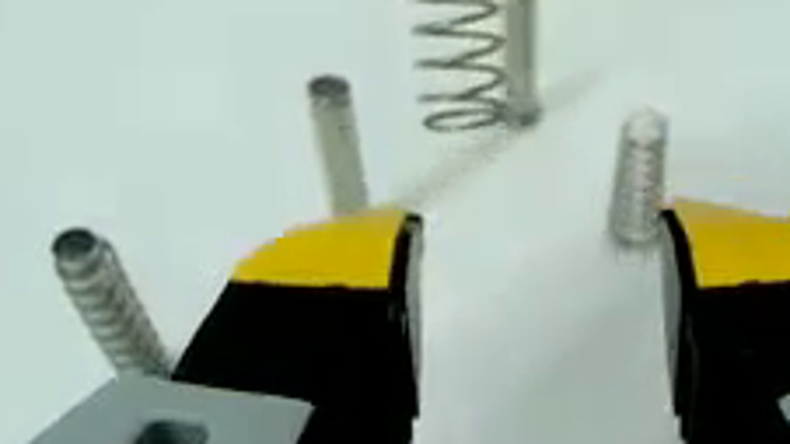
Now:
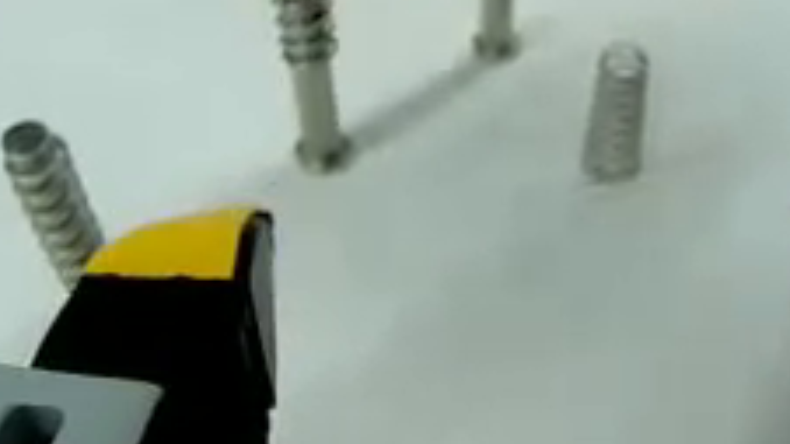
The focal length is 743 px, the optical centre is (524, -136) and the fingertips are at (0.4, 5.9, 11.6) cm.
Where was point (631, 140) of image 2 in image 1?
[652, 208]
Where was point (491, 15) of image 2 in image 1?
[517, 83]
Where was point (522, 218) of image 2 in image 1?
[545, 287]
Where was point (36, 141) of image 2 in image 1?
[85, 248]
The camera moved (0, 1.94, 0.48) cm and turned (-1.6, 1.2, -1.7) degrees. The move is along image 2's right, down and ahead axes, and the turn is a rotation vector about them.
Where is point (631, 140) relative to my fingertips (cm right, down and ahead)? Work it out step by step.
In image 1: (652, 208)
Lens distortion: too large to triangulate
Depth by eye ≈ 20.7 cm
Right of the camera ≈ 3.2 cm
Down from the camera ≈ 8.1 cm
Offset = (right, down, depth) - fingertips = (3.2, 8.1, 20.7) - (0.4, 5.9, 11.6) = (2.8, 2.2, 9.1) cm
Between the fingers? no
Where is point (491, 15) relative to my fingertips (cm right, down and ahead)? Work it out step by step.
In image 1: (517, 83)
Lens distortion: too large to triangulate
Depth by eye ≈ 25.0 cm
Right of the camera = (x - centre x) × depth / focal length = (491 - 524) × 25.0 / 743 = -1.1 cm
Down from the camera = (y - centre y) × depth / focal length = (15 - (-136)) × 25.0 / 743 = 5.1 cm
Offset = (right, down, depth) - fingertips = (-1.1, 5.1, 25.0) - (0.4, 5.9, 11.6) = (-1.5, -0.8, 13.4) cm
Between the fingers? no
